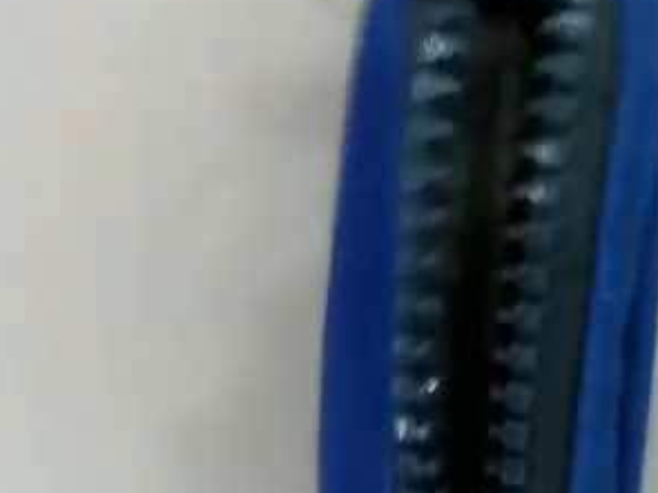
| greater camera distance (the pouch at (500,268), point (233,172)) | Point (233,172). |
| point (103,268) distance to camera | 0.264 m. |
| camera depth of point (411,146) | 0.152 m. |
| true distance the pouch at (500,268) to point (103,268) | 0.156 m. |
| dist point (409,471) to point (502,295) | 0.039 m. |
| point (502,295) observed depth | 0.152 m. |
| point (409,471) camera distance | 0.154 m. |
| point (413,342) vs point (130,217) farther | Point (130,217). |
